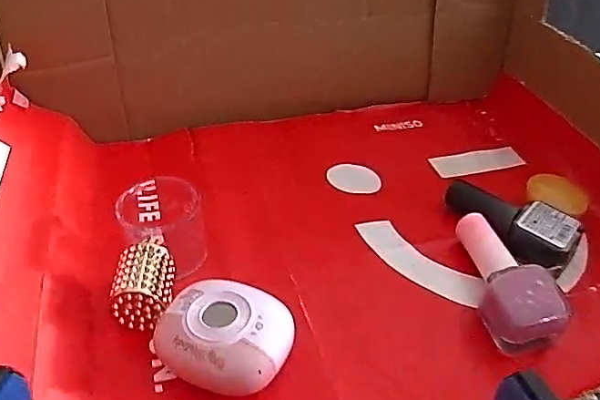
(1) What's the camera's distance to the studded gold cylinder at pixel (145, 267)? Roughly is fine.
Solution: 23 centimeters
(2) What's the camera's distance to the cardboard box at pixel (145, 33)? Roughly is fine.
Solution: 32 centimeters
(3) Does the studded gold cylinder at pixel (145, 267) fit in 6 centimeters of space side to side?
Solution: yes
